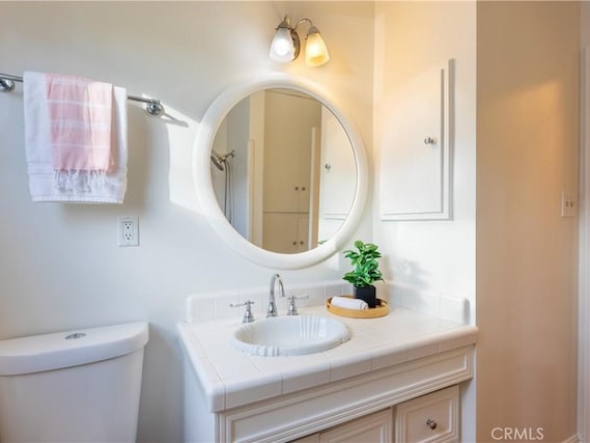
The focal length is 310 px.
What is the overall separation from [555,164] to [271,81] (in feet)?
4.49

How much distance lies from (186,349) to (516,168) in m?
1.46

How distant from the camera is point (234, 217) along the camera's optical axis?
1.34m

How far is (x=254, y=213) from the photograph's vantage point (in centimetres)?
139

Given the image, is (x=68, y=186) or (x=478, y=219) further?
(x=478, y=219)

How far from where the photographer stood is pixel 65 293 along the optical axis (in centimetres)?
107

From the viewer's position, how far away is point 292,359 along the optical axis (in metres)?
0.91

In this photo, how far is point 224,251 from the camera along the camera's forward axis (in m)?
1.31

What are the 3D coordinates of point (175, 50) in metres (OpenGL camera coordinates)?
(-0.47, 0.68, -1.24)

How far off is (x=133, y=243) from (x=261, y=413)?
2.45ft

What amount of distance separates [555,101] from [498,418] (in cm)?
143

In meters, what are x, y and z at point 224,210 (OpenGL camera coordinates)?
(-0.30, 0.05, -1.31)

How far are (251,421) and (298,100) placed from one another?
4.20 feet

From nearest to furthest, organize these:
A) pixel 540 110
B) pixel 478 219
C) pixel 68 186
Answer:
pixel 68 186
pixel 478 219
pixel 540 110

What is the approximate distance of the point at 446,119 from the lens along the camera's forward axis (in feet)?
4.19

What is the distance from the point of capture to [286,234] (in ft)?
4.78

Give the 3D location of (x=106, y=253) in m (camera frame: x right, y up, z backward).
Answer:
(-0.68, -0.12, -1.13)

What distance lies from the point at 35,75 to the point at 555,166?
2.09 metres

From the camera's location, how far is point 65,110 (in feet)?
3.24

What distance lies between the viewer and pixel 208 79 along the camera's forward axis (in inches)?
51.0

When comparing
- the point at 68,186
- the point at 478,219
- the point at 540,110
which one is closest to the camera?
the point at 68,186

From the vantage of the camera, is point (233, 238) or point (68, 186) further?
point (233, 238)
